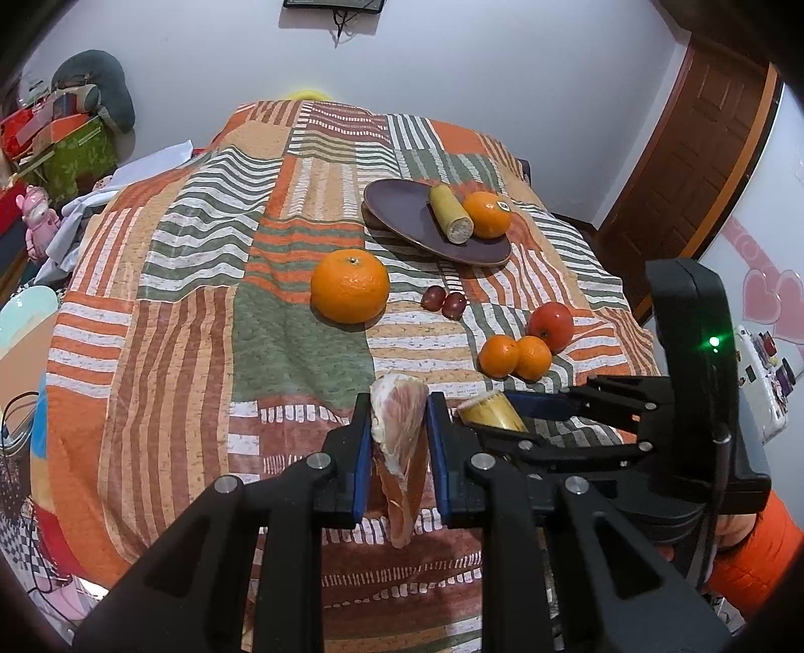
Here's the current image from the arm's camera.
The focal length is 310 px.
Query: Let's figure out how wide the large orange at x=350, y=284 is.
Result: 6.0 centimetres
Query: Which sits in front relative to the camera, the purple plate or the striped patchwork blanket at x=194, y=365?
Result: The striped patchwork blanket
